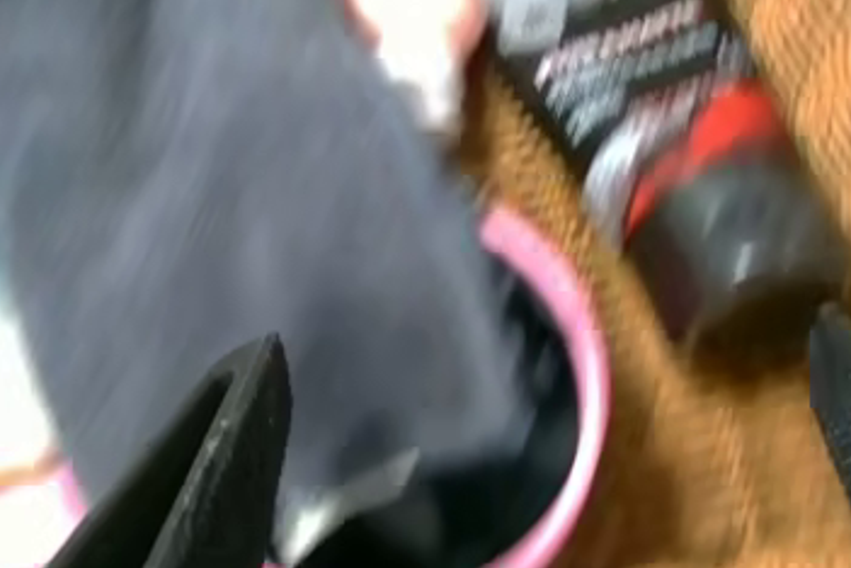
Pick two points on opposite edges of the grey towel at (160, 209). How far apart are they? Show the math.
Physical size ≈ 8.2 cm
Edges: (7, 251), (424, 138)
Apparent size = √((424 − 7)² + (251 − 138)²) = 432 px
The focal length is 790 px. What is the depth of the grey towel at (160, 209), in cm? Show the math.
Depth = focal length × physical size / apparent size = 790 × 8.2 / 432 = 15.0 cm
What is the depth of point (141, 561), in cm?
9.0
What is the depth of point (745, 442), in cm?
20.6
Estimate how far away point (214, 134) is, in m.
0.155
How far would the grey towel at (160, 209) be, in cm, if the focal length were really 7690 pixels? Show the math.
Depth = focal length × physical size / apparent size = 7690 × 8.2 / 432 = 146.0 cm
